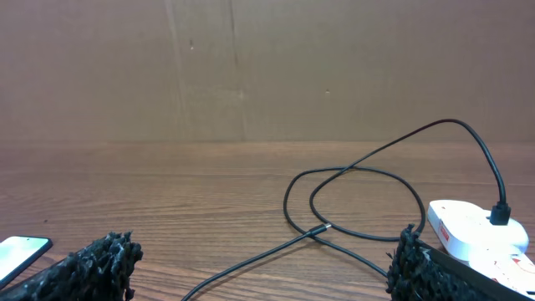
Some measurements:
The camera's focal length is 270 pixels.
The axial distance from the jaws to the phone is 20.0 centimetres.
The TCP, moving up or down in the tool frame to center on the phone, needs to go 20.2 centimetres down.
Laterally, the phone lies away from the gripper tips by 32.8 centimetres left.
